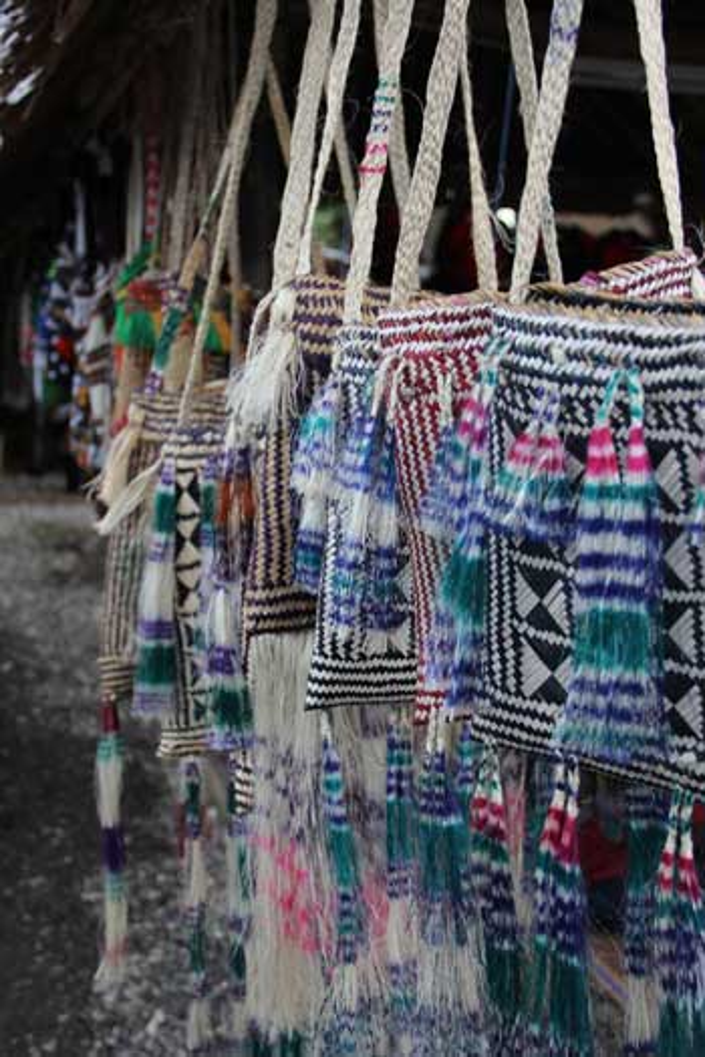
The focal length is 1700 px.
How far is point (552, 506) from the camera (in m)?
0.839
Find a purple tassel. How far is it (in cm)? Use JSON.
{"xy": [534, 482], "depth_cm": 83.8}
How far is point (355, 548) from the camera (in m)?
0.956
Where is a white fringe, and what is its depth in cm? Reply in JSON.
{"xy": [272, 822], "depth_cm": 112.6}
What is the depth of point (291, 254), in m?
1.136
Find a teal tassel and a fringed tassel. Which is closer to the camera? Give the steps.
Teal tassel: at (399, 872), depth ≈ 104.1 cm
Fringed tassel: at (615, 600), depth ≈ 80.9 cm
Depths: 80.9 < 104.1
Closer: fringed tassel
